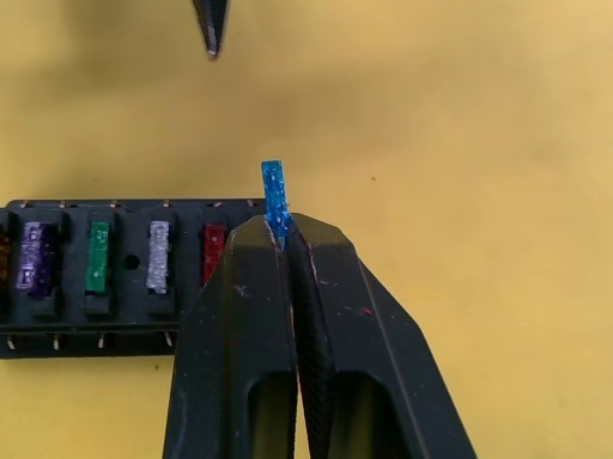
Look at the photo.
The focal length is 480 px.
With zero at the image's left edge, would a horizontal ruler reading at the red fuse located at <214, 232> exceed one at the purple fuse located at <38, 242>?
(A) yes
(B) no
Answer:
A
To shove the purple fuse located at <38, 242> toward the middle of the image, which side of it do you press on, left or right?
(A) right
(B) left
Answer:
B
